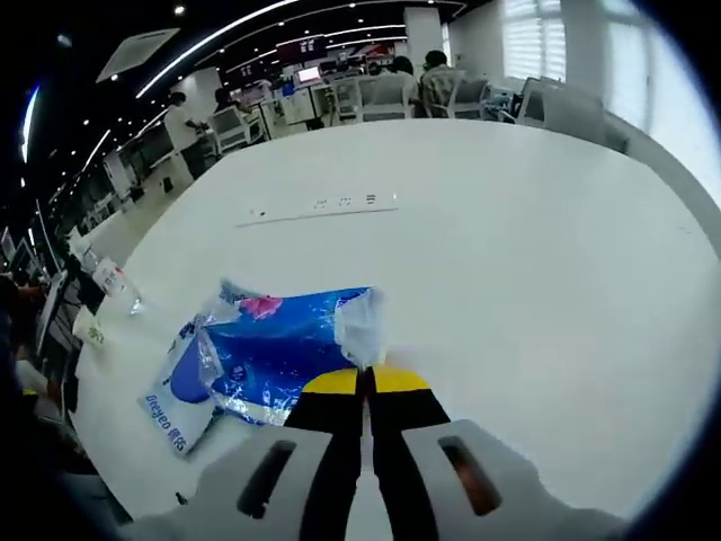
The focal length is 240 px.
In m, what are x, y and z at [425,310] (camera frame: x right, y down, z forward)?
(0.058, 0.041, 0.220)

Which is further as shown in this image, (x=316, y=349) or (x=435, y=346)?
(x=435, y=346)

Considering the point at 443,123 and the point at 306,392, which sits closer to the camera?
the point at 306,392

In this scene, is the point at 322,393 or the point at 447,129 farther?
the point at 447,129

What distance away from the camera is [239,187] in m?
0.526

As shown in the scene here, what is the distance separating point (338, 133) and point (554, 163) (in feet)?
2.172

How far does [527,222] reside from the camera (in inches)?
11.09

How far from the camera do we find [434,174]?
404 millimetres

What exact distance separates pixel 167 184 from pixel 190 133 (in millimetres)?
1924

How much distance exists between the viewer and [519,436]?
0.121 m

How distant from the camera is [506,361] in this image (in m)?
0.169

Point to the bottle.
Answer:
(113,280)

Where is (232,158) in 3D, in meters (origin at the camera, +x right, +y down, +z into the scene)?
(-0.536, -0.445, 0.791)

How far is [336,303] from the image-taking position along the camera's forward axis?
5.12 inches

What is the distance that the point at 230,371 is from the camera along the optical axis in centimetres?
15.0

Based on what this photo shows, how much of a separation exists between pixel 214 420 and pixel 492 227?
0.398 meters

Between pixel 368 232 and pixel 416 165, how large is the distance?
22.6 cm

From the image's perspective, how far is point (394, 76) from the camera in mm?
1557
